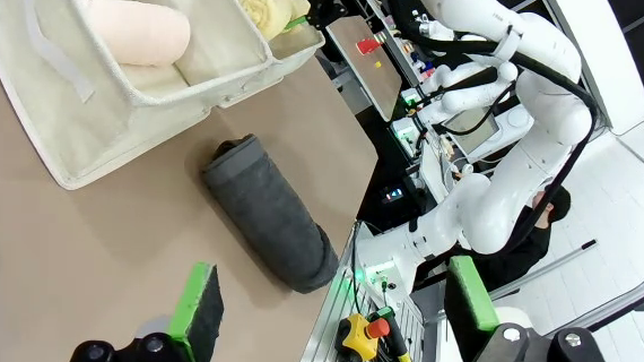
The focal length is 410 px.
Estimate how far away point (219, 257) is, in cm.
45.3
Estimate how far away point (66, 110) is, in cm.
30.2
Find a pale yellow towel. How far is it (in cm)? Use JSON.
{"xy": [271, 7], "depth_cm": 58.4}
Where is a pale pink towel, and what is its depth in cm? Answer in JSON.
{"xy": [137, 33], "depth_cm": 41.3}
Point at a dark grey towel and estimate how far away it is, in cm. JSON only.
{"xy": [271, 225], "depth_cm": 47.6}
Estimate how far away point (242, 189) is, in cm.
46.6
